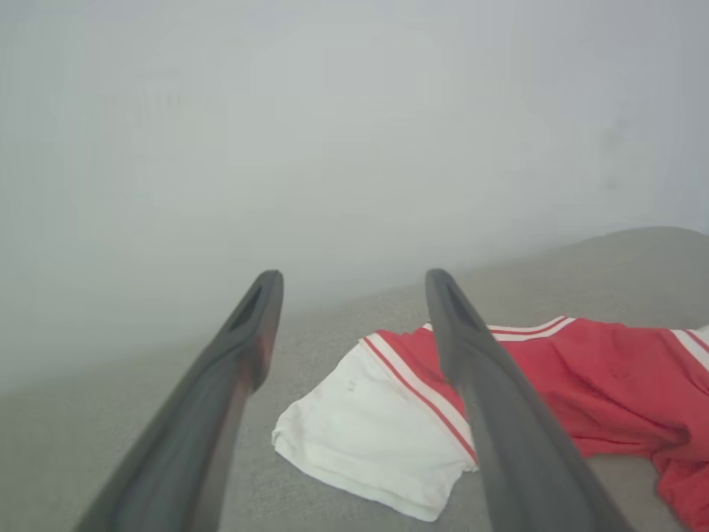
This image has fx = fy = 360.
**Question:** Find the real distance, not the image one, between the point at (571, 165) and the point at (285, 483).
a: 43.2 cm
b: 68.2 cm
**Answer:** b

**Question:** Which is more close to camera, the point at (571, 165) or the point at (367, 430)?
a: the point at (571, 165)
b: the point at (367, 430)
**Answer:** b

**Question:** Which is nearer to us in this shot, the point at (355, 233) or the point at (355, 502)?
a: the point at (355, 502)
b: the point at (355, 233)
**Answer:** a

